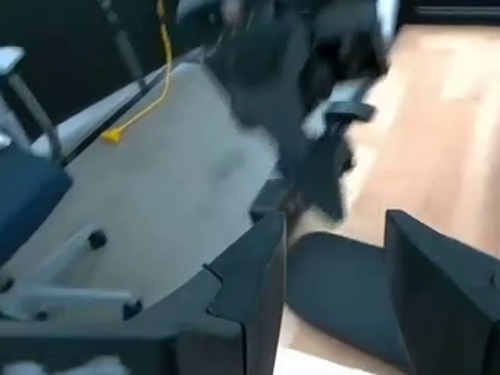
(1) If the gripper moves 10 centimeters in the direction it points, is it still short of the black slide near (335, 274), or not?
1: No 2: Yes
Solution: 2
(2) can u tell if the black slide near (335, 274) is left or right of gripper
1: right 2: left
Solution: 1
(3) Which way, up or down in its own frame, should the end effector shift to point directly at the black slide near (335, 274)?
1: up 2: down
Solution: 2
